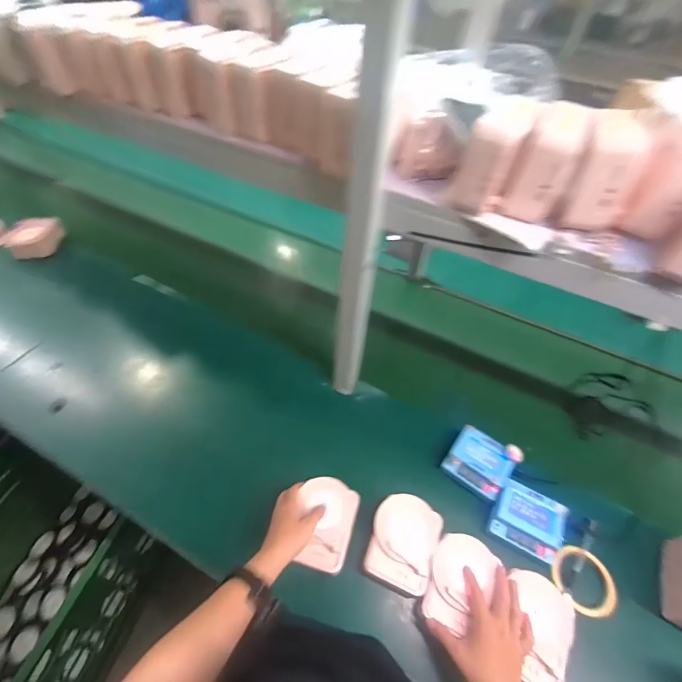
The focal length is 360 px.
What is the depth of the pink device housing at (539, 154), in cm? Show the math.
Opposite edges: (574, 103), (521, 221)
Actual size ≈ 14.8 cm
Size in the image = √((574 - 521)² + (221 - 103)²) = 129 px
Distance from the camera = focal length × actual size / size in the image = 360 × 14.8 / 129 = 41.3 cm
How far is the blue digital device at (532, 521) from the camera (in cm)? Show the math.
Opposite edges: (495, 503), (564, 539)
Actual size ≈ 13.3 cm
Size in the image = √((564 - 495)² + (539 - 503)²) = 78 px
Distance from the camera = focal length × actual size / size in the image = 360 × 13.3 / 78 = 61.4 cm
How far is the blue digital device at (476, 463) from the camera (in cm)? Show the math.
Opposite edges: (453, 442), (508, 478)
Actual size ≈ 12.5 cm
Size in the image = √((508 - 453)² + (478 - 442)²) = 66 px
Distance from the camera = focal length × actual size / size in the image = 360 × 12.5 / 66 = 68.2 cm
